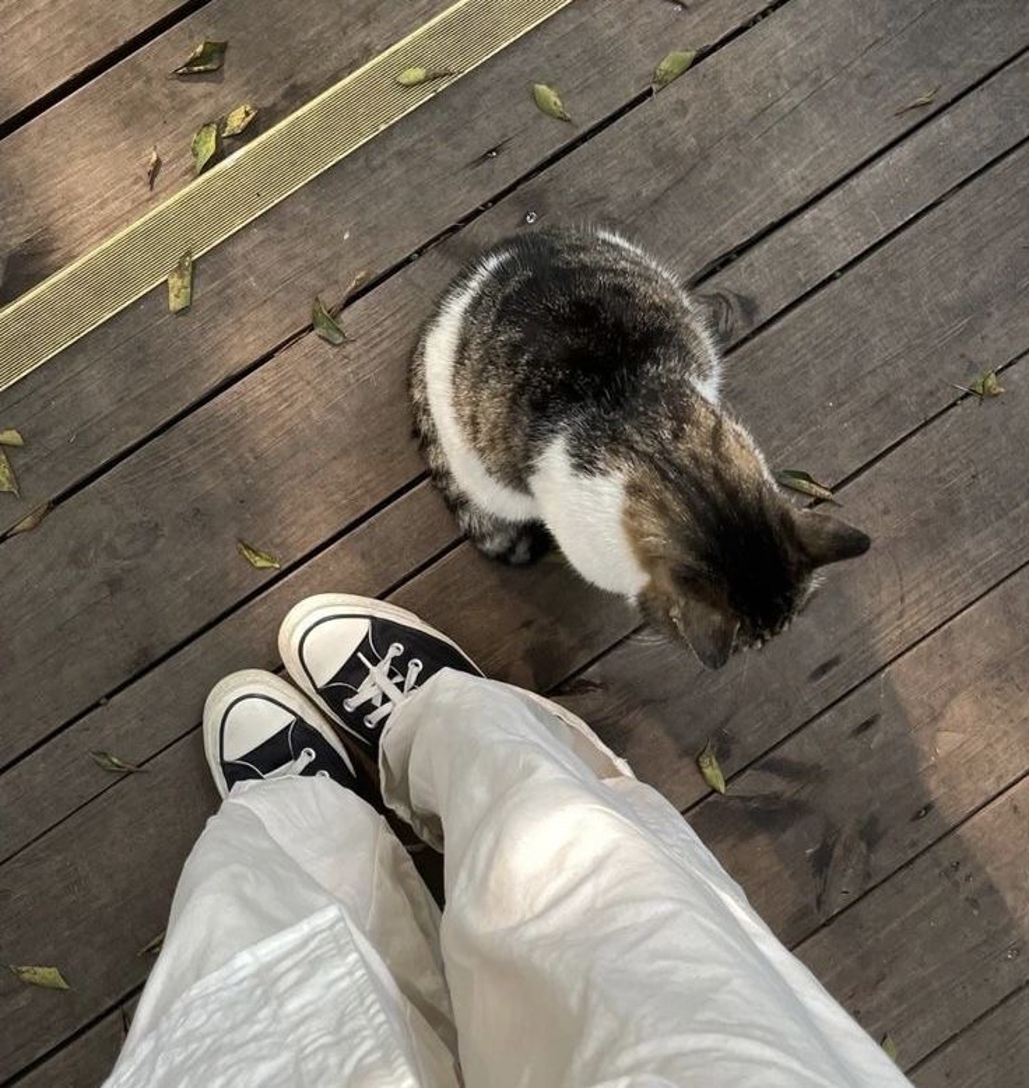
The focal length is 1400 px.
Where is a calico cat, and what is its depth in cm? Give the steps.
Position in the image: (613, 439)
Edges: (457, 280), (785, 624)
Apparent span = √((785 − 457)² + (624 − 280)²) = 475 px
Physical span ≈ 33.2 cm
Depth = focal length × physical span ÷ apparent span = 1400 × 33.2 ÷ 475 = 97.9 cm
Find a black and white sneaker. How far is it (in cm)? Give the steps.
Position in the image: (362, 657)
Edges: (278, 643), (480, 676)
Apparent span = √((480 − 278)² + (676 − 643)²) = 205 px
Physical span ≈ 16.4 cm
Depth = focal length × physical span ÷ apparent span = 1400 × 16.4 ÷ 205 = 112.0 cm
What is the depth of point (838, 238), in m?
1.15
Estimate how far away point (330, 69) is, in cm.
111.7
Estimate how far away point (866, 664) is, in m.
1.17
